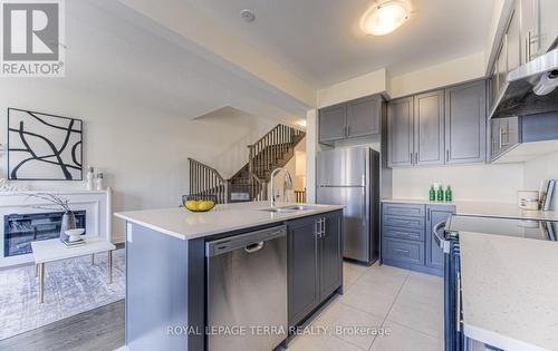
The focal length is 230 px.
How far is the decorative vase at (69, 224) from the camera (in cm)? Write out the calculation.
Edges: (70, 210), (67, 241)
Actual size ≈ 36.1 cm
Size in the image = √((70 − 67)² + (241 − 210)²) = 31 px
Distance = focal length × actual size ÷ size in the image = 230 × 36.1 ÷ 31 = 267.8 cm
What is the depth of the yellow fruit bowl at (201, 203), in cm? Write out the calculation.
Edges: (182, 202), (216, 202)
Actual size ≈ 27.0 cm
Size in the image = 216 − 182 = 34 px
Distance = focal length × actual size ÷ size in the image = 230 × 27.0 ÷ 34 = 182.6 cm
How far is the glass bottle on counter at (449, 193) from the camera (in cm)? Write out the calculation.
Edges: (448, 185), (448, 202)
Actual size ≈ 23.7 cm
Size in the image = 202 − 185 = 17 px
Distance = focal length × actual size ÷ size in the image = 230 × 23.7 ÷ 17 = 320.6 cm
